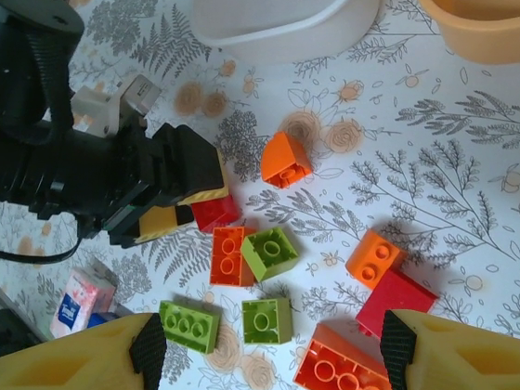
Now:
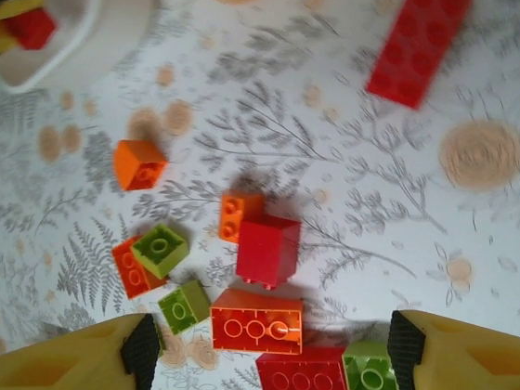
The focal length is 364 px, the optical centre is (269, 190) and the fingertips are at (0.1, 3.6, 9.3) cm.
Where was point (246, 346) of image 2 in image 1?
out of view
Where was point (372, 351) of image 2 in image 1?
out of view
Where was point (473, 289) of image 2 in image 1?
out of view
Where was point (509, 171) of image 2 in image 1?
out of view
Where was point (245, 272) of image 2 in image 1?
[367, 321]
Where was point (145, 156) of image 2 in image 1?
[299, 158]
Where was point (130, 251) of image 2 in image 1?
[234, 239]
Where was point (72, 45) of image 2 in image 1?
[305, 22]
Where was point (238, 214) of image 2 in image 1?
[388, 261]
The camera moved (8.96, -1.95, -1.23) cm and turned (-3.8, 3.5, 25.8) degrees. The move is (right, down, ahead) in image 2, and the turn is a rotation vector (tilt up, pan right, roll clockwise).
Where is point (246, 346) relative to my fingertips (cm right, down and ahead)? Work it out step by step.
Match in image 1: out of view, so can't triangulate
Depth by eye: about 25.1 cm
Right of the camera = (x - centre x) * depth / focal length = (246 - 269) * 25.1 / 364 = -1.6 cm
Down from the camera = (y - centre y) * depth / focal length = (346 - 190) * 25.1 / 364 = 10.8 cm
From the fingertips = (right, down, depth) - fingertips = (-1.6, 10.8, 25.1) - (0.1, 3.6, 9.3) = (-1.7, 7.2, 15.8) cm
Would the fingertips close on that exact spot? no
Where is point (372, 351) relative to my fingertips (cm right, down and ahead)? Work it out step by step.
Match in image 1: out of view, so can't triangulate
Depth by eye: about 21.9 cm
Right of the camera: about 6.3 cm
Down from the camera: about 9.8 cm
From the fingertips = (right, down, depth) - fingertips = (6.3, 9.8, 21.9) - (0.1, 3.6, 9.3) = (6.2, 6.2, 12.6) cm
Would the fingertips close on that exact spot? no
